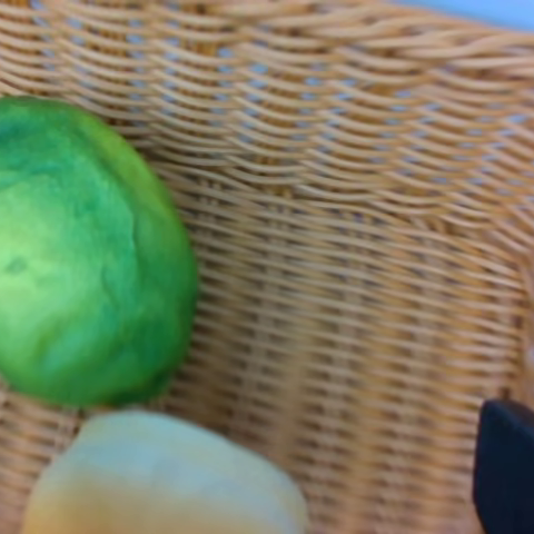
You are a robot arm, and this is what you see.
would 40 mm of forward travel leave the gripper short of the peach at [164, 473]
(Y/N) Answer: N
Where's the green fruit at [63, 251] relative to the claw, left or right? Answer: left
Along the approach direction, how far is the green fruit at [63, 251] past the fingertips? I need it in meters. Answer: 0.059
